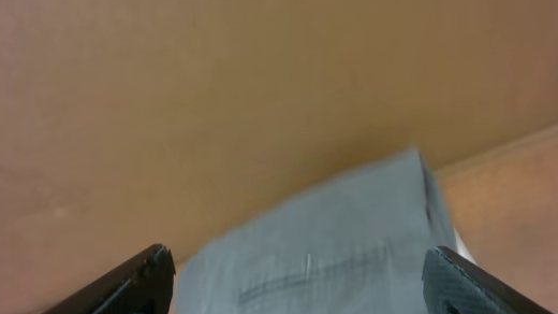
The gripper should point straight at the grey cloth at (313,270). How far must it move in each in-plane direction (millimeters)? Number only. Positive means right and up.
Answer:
[+13, -160]
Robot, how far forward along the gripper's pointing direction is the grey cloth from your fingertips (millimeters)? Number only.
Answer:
155
